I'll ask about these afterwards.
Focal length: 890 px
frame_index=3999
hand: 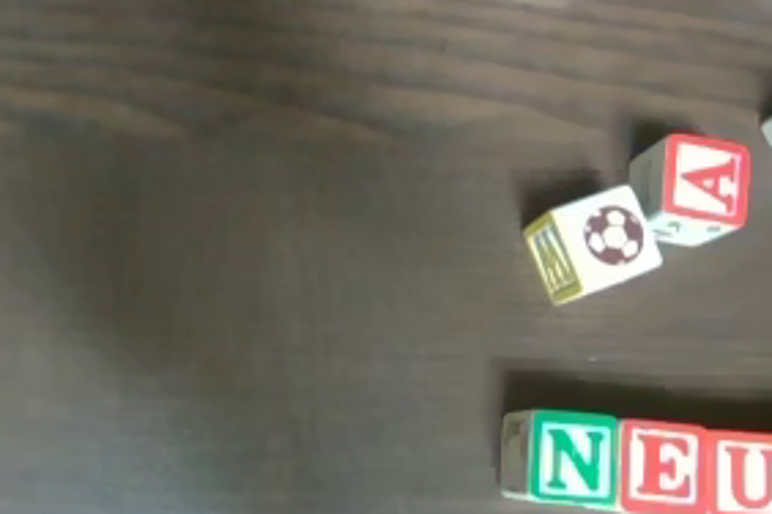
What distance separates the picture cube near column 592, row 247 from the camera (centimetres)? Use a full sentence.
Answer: The distance from the camera to the picture cube near column 592, row 247 is 29.7 centimetres.
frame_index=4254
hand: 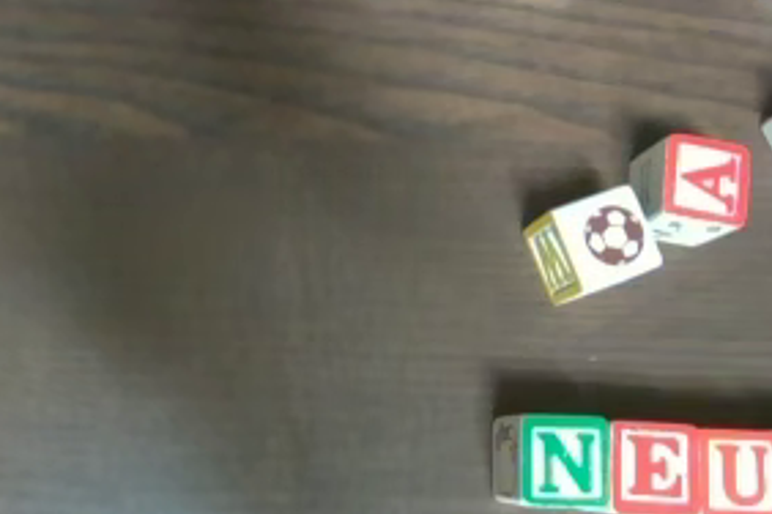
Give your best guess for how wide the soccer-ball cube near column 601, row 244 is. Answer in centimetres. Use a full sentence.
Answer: The real width of the soccer-ball cube near column 601, row 244 is roughly 3.9 centimetres.
